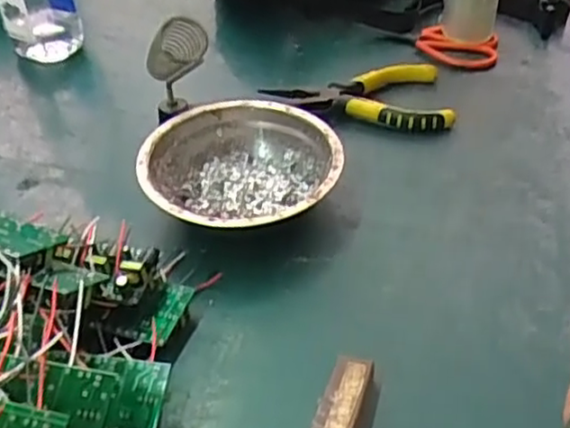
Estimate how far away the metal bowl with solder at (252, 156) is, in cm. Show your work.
Edges: (134, 166), (344, 166)
Physical span across the view ≈ 13.9 cm
Apparent span = 344 - 134 = 210 px
Focal length ≈ 660 px
Distance = focal length · physical span / apparent span = 660 · 13.9 / 210 = 43.7 cm
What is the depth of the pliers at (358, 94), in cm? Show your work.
Edges: (259, 91), (455, 119)
Physical span across the view ≈ 16.3 cm
Apparent span = √((455 - 259)² + (119 - 91)²) = 198 px
Distance = focal length · physical span / apparent span = 660 · 16.3 / 198 = 54.3 cm
